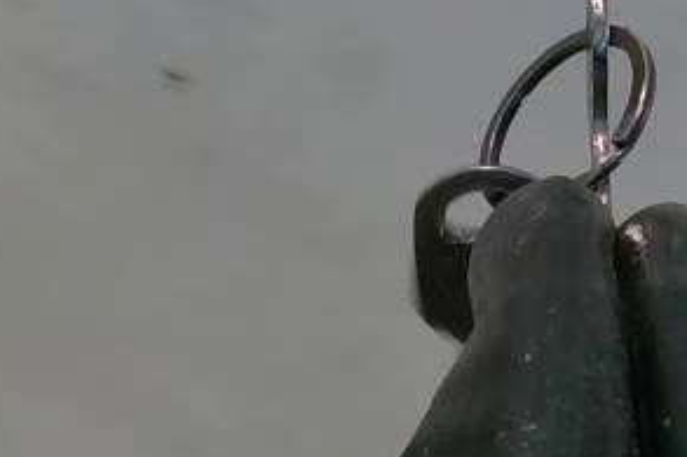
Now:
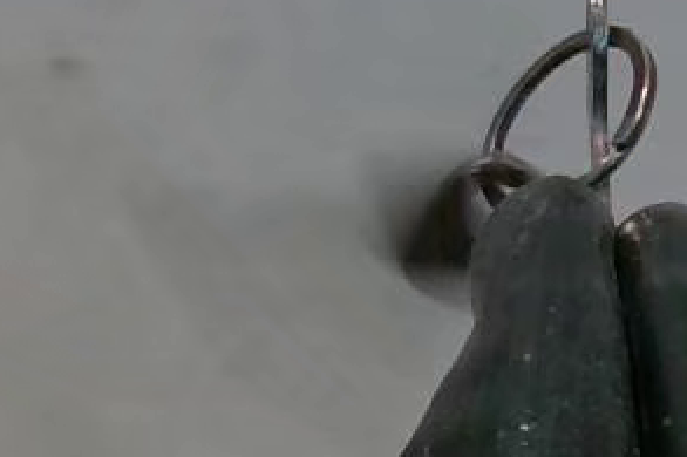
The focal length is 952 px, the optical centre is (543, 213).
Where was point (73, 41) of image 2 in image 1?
[189, 53]
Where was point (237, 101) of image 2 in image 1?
[369, 112]
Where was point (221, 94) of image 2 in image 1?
[351, 106]
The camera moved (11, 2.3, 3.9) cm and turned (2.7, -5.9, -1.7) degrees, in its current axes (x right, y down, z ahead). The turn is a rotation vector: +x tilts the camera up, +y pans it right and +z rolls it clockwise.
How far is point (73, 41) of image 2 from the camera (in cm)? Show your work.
Same point in image 1: (189, 53)
Lens distortion: small
Without the rotation = (189, 53) rotated by (-2.7, 5.9, 1.7) degrees = (303, 95)
Shift in x = 303 - 73 = 230 px
Pixels from centre = 303 - 543 = -240 px
Depth = (focal length * move right - pixels from centre * move ahead) / shift = (952 * 11 - (-240) * 3.9) / 230 = (10472 - (-936)) / 230 = 11408 / 230 = 49.6 cm
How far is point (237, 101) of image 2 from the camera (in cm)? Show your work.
Same point in image 1: (369, 112)
Lens distortion: small
Without the rotation = (369, 112) rotated by (-2.7, 5.9, 1.7) degrees = (472, 155)
Shift in x = 472 - 237 = 235 px
Pixels from centre = 472 - 543 = -71 px
Depth = (focal length * move right - pixels from centre * move ahead) / shift = (952 * 11 - (-71) * 3.9) / 235 = (10472 - (-276.9)) / 235 = 10748.9 / 235 = 45.7 cm
